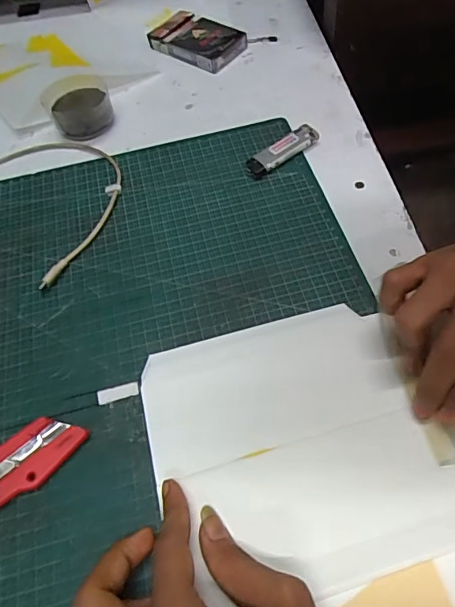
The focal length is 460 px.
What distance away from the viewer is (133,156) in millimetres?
439

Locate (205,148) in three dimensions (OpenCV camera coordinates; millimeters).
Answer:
(-21, -149, 434)

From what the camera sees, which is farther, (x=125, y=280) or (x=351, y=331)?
(x=125, y=280)

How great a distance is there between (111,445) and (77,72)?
39.8 centimetres

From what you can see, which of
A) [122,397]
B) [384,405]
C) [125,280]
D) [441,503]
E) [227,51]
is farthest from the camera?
[227,51]

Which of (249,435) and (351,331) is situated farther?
(351,331)

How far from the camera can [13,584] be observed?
0.872 feet

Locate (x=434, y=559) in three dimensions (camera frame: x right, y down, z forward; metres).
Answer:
(0.109, 0.134, 0.241)

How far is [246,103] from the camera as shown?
0.462 meters

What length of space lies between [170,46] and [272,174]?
0.236 meters

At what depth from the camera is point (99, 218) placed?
40.0 centimetres

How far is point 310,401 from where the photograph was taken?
0.957ft

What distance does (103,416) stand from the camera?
1.011 ft

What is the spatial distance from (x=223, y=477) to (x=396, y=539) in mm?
99

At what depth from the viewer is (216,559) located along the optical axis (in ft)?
0.786

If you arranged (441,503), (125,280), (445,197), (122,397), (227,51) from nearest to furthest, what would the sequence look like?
(441,503)
(122,397)
(125,280)
(227,51)
(445,197)

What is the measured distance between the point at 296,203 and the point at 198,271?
0.105m

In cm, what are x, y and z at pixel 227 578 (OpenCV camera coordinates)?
(0.0, 13.5, 23.1)

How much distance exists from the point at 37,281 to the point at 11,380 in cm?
8.3

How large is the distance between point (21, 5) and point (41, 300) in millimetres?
514

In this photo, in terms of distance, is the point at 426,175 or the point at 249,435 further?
the point at 426,175

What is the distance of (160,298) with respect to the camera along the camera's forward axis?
13.83 inches

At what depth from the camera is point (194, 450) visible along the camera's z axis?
0.283 m
